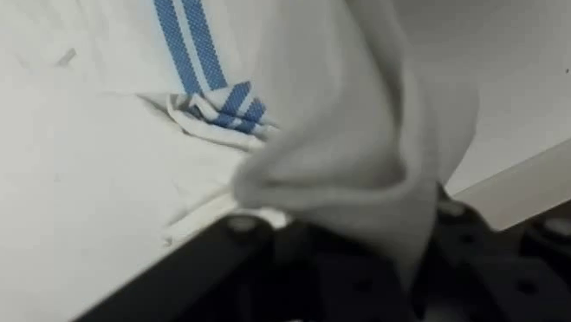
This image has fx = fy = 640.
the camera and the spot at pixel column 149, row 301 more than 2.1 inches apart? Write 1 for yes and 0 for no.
1
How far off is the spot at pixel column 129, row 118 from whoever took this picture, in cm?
41.6 centimeters
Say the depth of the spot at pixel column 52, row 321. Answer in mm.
525 millimeters
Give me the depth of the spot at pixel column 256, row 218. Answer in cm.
12.3 centimeters
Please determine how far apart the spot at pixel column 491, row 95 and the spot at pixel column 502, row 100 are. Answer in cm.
0.8 centimeters
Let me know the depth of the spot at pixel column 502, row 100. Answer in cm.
41.8 centimeters
